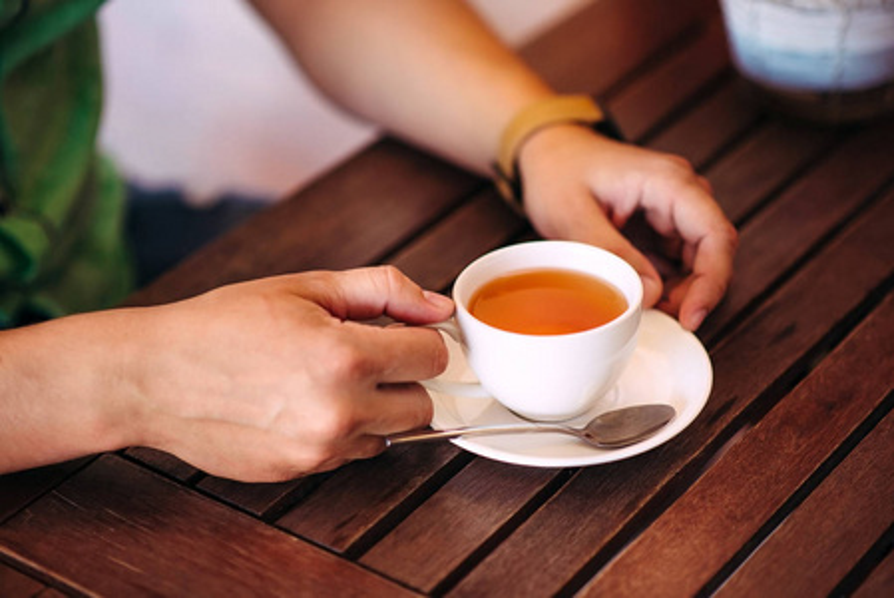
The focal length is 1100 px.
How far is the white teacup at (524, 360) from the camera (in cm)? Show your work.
Edges: (433, 326), (638, 325)
Physical size: about 14.0 cm
Size in the image = sqrt((638 - 433)^2 + (326 - 325)^2) = 205 px
Depth = focal length * physical size / size in the image = 1100 * 14.0 / 205 = 75.1 cm
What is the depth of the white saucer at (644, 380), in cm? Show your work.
Edges: (433, 410), (712, 376)
Physical size: about 20.5 cm
Size in the image = sqrt((712 - 433)^2 + (410 - 376)^2) = 281 px
Depth = focal length * physical size / size in the image = 1100 * 20.5 / 281 = 80.2 cm
